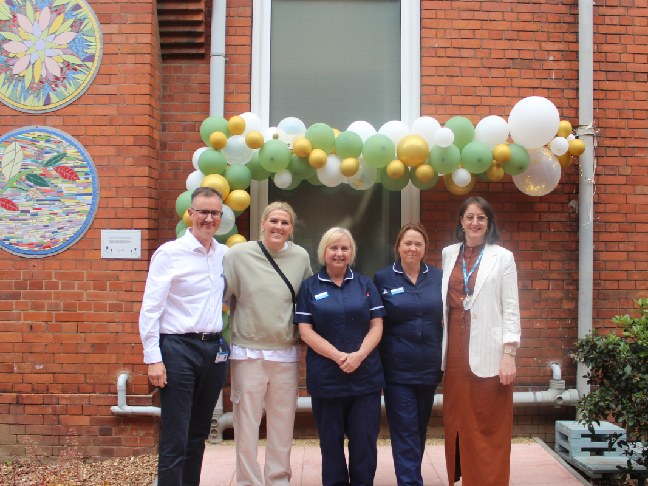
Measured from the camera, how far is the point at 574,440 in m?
3.57

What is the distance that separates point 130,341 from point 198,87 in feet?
7.25

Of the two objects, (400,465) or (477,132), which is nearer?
(400,465)

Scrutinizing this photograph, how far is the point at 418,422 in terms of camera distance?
9.44 feet

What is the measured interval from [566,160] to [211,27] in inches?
125

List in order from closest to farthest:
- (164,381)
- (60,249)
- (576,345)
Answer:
(164,381)
(576,345)
(60,249)

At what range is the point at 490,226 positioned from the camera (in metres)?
2.84

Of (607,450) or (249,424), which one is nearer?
(249,424)

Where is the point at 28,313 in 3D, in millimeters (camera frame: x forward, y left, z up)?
(3863, 2362, -567)

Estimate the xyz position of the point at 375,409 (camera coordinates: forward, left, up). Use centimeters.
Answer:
(279, -31, -98)

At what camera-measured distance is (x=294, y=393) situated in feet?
9.45

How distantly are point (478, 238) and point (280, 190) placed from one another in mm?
1919

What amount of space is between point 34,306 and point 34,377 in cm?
57

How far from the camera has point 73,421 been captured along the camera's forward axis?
3.82 meters

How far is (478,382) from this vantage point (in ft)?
9.06

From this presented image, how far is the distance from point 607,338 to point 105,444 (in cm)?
381

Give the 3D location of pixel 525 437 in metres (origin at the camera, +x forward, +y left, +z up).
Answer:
(4.08, -1.75, -1.69)

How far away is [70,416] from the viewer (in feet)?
12.5

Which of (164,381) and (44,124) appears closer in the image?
(164,381)

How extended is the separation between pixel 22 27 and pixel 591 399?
16.6 feet

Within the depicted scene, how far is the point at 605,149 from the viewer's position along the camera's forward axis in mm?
4123

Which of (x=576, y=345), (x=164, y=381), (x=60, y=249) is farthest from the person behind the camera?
(x=60, y=249)

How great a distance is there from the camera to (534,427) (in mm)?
4105
